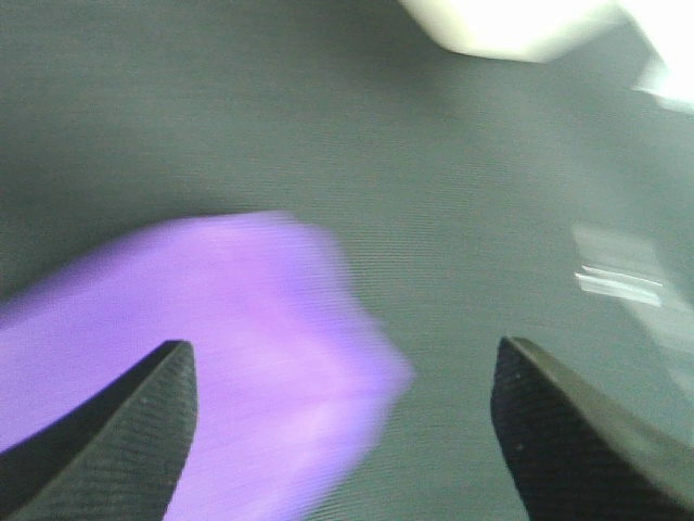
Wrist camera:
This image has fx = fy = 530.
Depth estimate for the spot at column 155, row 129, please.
25.1 cm
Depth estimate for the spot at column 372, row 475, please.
27.0 cm
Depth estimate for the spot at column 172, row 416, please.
10.4 cm
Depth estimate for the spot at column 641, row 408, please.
36.6 cm
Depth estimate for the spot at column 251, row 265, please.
26.2 cm
